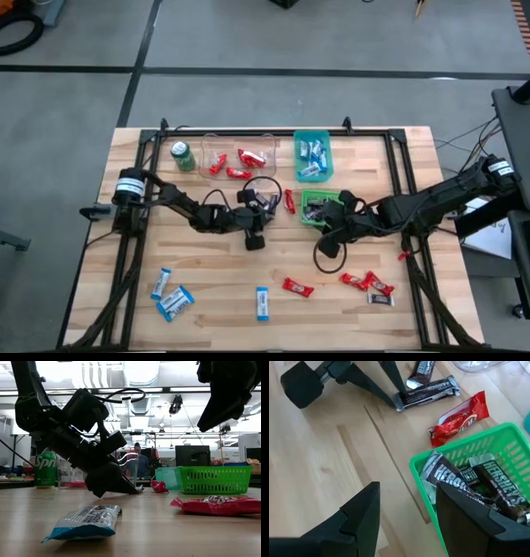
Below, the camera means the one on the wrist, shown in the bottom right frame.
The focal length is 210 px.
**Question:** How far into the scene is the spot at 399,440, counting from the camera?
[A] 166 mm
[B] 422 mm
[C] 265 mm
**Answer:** C

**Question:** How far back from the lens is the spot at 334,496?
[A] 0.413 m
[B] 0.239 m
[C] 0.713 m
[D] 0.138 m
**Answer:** B

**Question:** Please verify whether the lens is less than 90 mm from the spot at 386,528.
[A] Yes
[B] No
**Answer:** B

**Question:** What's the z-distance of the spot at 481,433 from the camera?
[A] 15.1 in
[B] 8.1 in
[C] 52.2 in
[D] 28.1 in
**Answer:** B

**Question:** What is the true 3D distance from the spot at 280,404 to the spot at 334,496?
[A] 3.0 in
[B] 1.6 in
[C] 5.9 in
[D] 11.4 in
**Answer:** C

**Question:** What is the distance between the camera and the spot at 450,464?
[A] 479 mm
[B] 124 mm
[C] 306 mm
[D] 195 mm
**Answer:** D

